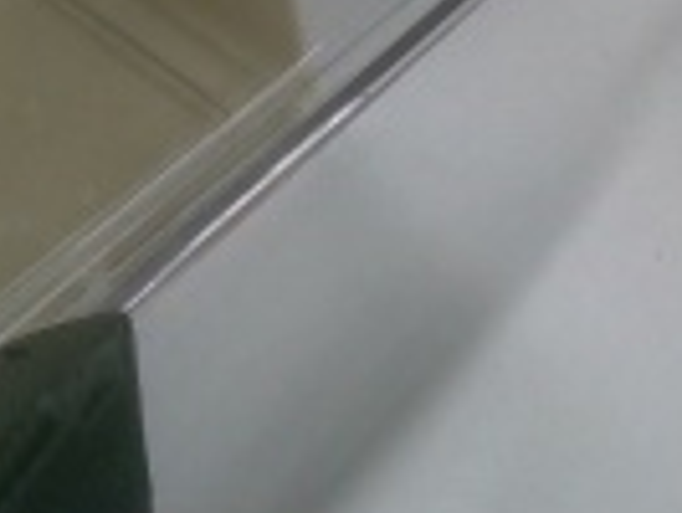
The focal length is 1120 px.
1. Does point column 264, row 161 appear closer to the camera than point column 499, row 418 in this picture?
Yes
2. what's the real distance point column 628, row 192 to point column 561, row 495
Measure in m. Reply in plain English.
0.075 m
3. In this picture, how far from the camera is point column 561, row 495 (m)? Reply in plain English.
0.209 m, roughly.
